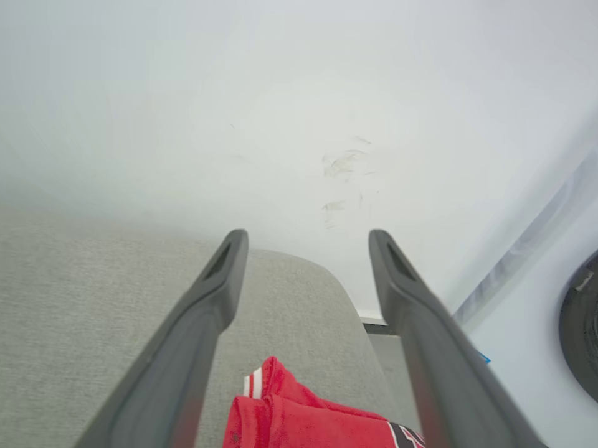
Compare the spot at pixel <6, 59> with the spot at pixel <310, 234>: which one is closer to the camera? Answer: spot at pixel <6, 59>
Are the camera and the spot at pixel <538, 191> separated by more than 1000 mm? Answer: no
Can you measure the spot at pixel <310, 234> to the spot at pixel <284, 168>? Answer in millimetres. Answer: 161
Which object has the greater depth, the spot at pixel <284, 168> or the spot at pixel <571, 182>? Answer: spot at pixel <571, 182>
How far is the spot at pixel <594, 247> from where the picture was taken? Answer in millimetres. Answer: 628
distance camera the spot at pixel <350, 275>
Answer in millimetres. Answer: 732
